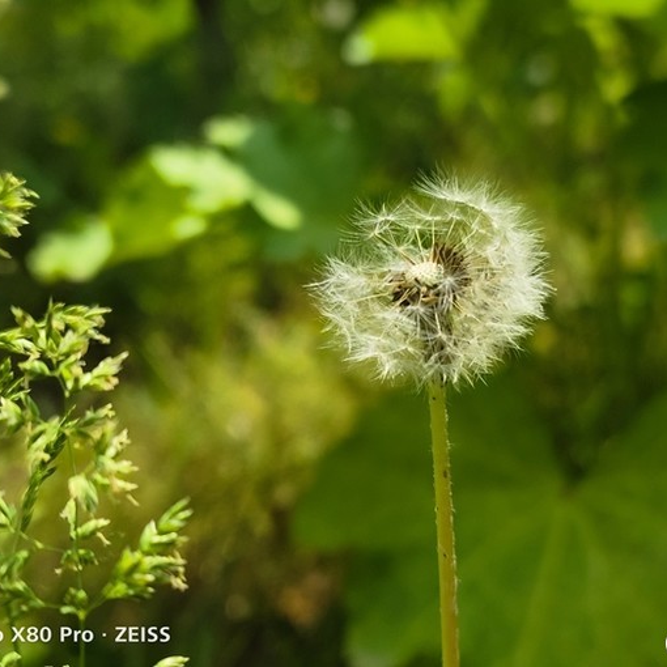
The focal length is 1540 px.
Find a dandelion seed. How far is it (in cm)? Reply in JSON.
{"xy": [434, 284], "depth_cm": 26.5}
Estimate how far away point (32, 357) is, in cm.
26.5
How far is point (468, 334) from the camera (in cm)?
27.0
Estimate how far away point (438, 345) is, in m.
0.267
